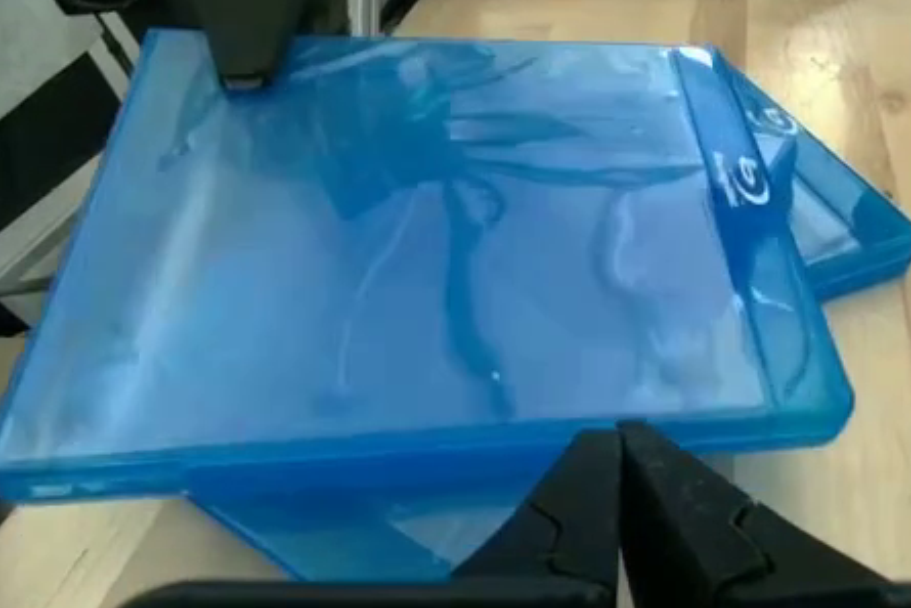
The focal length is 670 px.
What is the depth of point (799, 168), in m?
0.20
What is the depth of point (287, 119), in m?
0.18
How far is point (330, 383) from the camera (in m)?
0.14
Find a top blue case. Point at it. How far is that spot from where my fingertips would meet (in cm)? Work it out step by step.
Where the fingertips would meet: at (616, 444), depth ≈ 10.9 cm
Top blue case: at (424, 267), depth ≈ 15.2 cm
Forward = object depth − fingertip depth = 15.2 − 10.9 = 4.3 cm
Right of the fingertips ≈ -4.0 cm
Down from the fingertips ≈ -3.3 cm
Distance = √(forward² + right² + down²) = √(4.3² + (-4.0)² + (-3.3)²) = 6.7 cm
